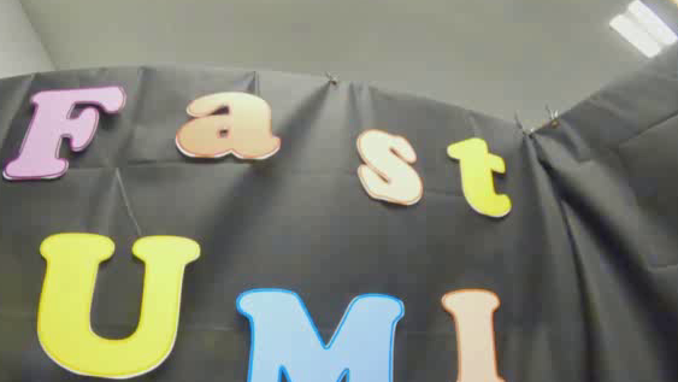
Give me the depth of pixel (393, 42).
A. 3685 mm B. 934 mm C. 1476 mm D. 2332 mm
D. 2332 mm
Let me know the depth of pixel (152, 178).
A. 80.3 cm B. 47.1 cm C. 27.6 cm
A. 80.3 cm
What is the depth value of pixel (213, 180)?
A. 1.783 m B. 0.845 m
B. 0.845 m
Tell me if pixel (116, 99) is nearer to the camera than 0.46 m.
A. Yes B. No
B. No
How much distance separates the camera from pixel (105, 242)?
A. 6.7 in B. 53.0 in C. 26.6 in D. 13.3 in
C. 26.6 in
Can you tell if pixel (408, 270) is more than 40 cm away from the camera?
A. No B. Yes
B. Yes
